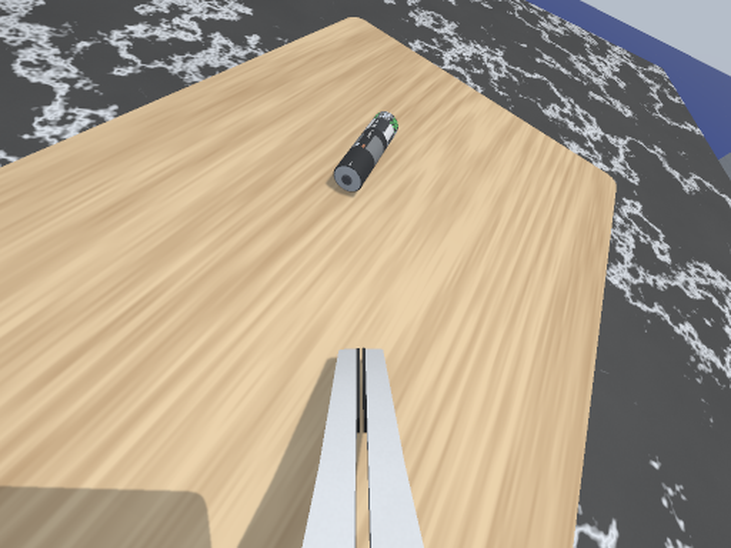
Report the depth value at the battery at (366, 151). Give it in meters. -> Roughly 0.138m from the viewpoint.
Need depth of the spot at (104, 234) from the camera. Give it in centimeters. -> That's 10.3cm.
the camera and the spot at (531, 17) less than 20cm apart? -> nope
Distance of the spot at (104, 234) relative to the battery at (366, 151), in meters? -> I get 0.104m.
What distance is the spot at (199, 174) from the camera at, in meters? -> The depth is 0.125m.
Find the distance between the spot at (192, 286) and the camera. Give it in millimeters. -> Depth: 103mm.
